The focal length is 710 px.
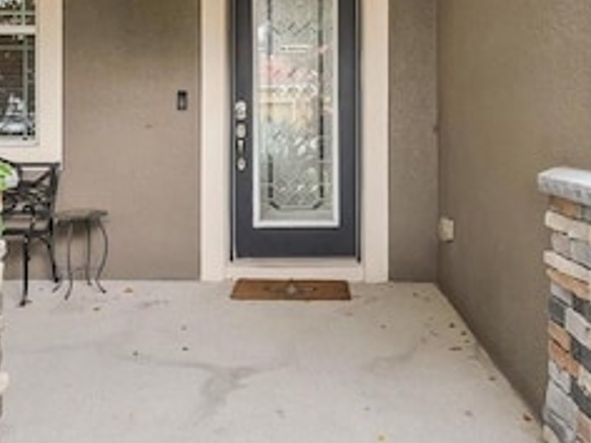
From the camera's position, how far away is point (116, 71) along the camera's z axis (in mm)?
4315

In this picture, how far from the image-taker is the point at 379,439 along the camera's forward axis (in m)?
2.35

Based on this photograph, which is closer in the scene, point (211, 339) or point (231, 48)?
point (211, 339)

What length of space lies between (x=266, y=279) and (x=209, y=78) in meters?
1.27

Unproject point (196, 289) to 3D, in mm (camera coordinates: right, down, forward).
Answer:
(-573, 375, 4253)

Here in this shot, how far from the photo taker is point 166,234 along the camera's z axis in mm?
4423

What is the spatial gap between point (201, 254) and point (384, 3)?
1888 mm

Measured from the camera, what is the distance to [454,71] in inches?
146

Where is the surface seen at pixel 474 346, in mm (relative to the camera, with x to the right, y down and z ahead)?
(805, 544, 3244)

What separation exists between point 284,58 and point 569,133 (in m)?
2.53

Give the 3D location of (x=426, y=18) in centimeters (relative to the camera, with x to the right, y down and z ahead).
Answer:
(80, -125, 421)

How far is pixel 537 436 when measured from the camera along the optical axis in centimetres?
234

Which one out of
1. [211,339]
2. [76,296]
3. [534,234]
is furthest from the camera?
[76,296]

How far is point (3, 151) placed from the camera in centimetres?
437

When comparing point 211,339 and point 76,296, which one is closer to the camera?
point 211,339

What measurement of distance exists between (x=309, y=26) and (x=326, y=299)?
170 centimetres

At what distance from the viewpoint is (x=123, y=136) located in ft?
14.3

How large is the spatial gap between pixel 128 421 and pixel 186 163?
214cm

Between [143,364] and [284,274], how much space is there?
4.99 ft

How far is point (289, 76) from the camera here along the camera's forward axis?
4426 millimetres

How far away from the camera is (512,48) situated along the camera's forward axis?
2.66 metres

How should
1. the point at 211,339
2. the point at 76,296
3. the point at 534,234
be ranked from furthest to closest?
the point at 76,296 → the point at 211,339 → the point at 534,234

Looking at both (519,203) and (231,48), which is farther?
(231,48)
